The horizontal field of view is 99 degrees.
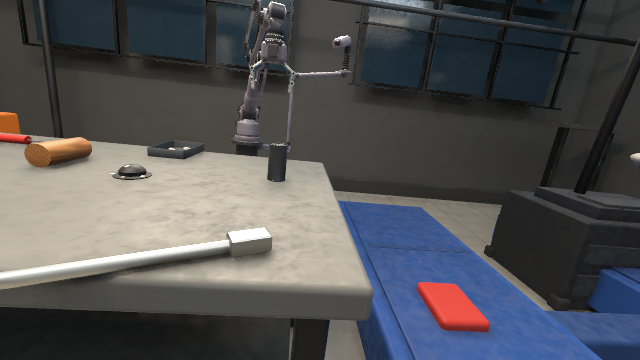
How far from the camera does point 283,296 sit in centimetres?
39.5

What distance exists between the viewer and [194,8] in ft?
10.516

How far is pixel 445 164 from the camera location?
13.754 feet

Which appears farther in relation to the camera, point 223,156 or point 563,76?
point 563,76

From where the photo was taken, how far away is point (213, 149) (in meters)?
3.893

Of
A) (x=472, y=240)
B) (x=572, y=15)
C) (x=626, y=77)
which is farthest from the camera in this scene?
(x=572, y=15)

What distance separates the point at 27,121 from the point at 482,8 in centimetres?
618.9

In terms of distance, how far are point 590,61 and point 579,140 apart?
3.666 ft

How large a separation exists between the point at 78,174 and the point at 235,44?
10.045 ft

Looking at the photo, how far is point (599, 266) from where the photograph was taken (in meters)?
1.746

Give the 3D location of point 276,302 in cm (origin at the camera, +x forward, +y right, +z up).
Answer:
(39.7, -6.3, -17.6)

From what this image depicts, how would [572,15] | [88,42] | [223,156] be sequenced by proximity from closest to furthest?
[223,156] → [88,42] → [572,15]

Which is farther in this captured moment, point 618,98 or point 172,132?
point 172,132

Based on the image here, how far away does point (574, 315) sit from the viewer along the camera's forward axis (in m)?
1.330

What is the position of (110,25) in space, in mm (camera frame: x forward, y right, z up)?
(3191, -2422, 1786)

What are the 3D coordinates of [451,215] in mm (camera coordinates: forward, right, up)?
(3432, 1635, -441)

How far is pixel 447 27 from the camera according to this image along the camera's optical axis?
3450 millimetres

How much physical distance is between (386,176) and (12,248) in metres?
4.045

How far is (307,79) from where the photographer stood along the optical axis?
3738mm

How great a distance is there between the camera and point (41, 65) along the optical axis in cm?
347.5

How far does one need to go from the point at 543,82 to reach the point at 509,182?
149.1cm

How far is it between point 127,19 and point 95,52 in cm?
54.5

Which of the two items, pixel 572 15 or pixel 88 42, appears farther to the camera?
pixel 572 15
